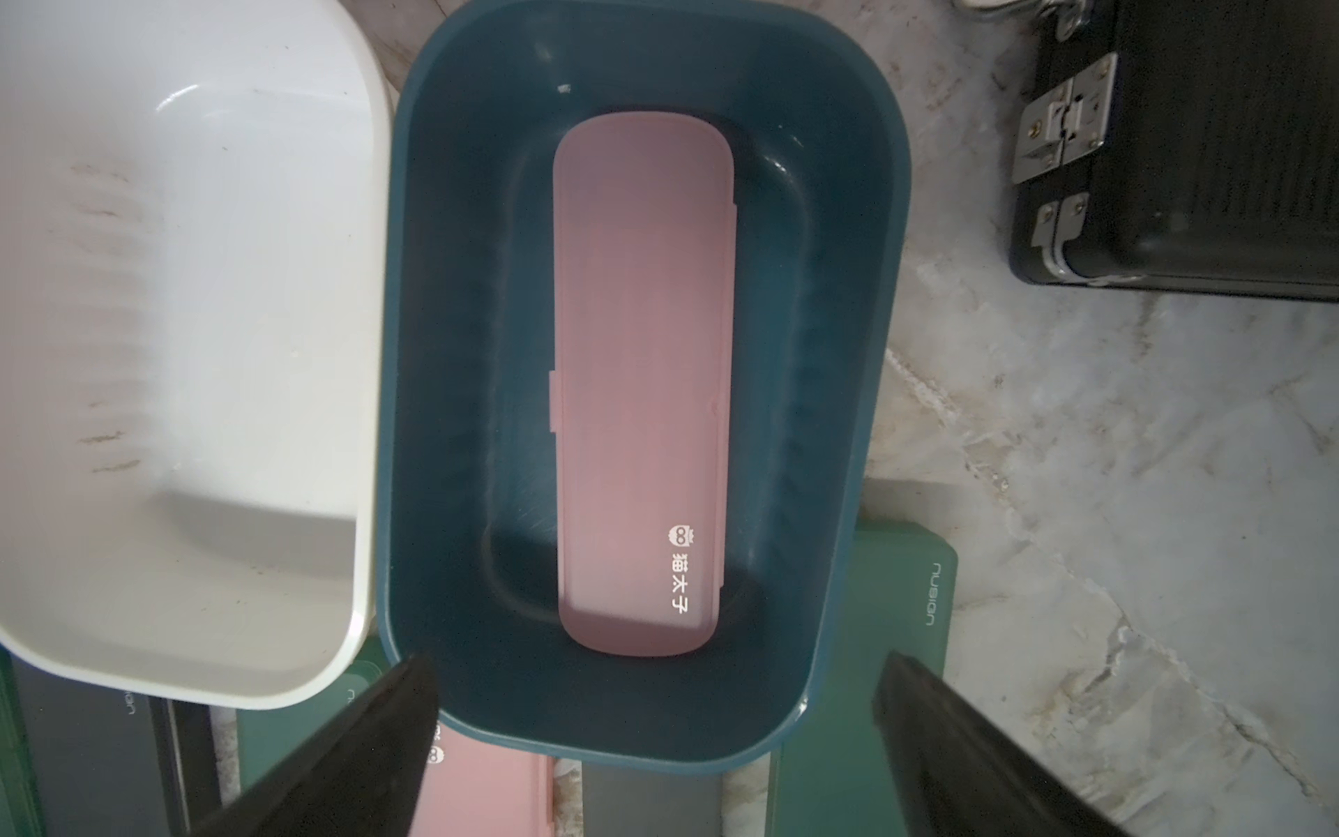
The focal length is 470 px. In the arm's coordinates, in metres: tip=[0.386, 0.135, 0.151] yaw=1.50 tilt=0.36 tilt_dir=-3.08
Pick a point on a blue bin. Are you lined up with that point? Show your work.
Blue bin: at (875, 362)
Going straight down, the gripper lands at: (675, 516)
Offset right in the picture: about 0.065 m
Offset up in the picture: about 0.061 m
Picture right, in the arm's axes = (cos(yaw), sin(yaw)) = (cos(1.50), sin(1.50)) = (0.071, 0.997)
Picture up, in the arm's axes = (-sin(yaw), cos(yaw)) = (-0.997, 0.071)
Move = offset right * picture right + offset up * picture up = 0.065 * (0.071, 0.997) + 0.061 * (-0.997, 0.071) = (-0.056, 0.069) m
New position = tip + move = (0.386, 0.135) + (-0.056, 0.069) = (0.330, 0.204) m
Length of the move = sqrt((-0.056)^2 + 0.069^2) = 0.089 m
Lined up (within 0.02 m)? 0.089 >= 0.02, so no
